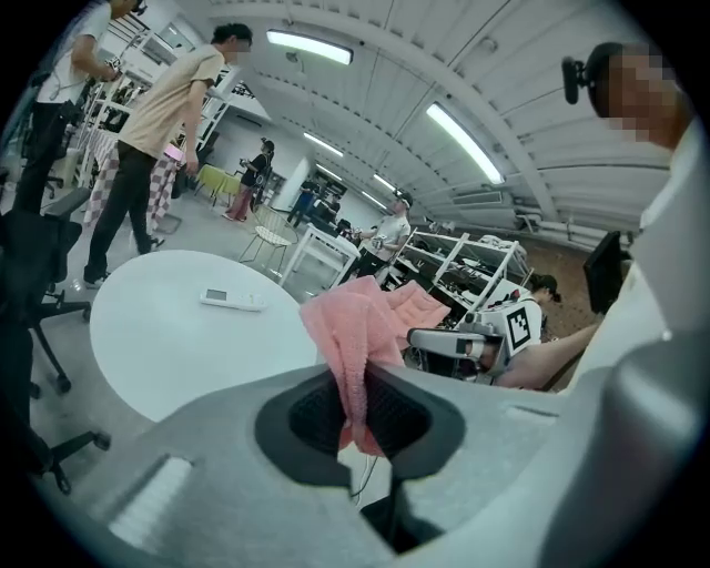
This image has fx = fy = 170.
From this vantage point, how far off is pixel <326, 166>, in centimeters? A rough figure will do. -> 404 centimeters.
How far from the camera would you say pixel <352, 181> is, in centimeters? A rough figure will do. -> 414 centimeters.
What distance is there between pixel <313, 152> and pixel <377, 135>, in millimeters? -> 2168 millimeters.
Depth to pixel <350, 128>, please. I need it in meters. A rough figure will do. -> 2.94 meters.
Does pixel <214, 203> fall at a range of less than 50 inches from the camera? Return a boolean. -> False
